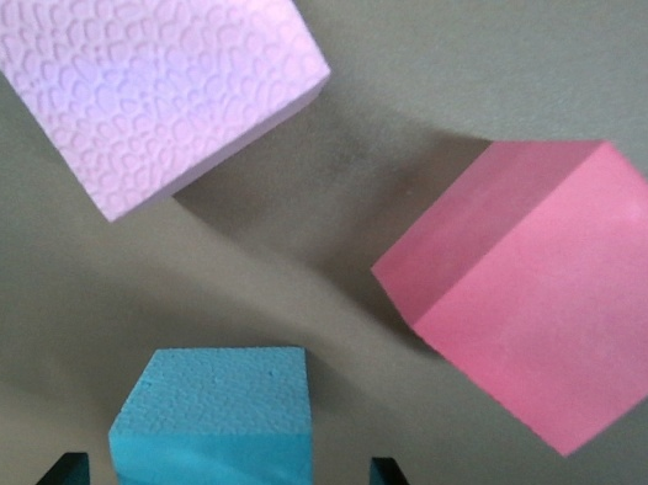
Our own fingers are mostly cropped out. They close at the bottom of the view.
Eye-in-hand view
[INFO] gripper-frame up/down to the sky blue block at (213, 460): 0.8 inches up
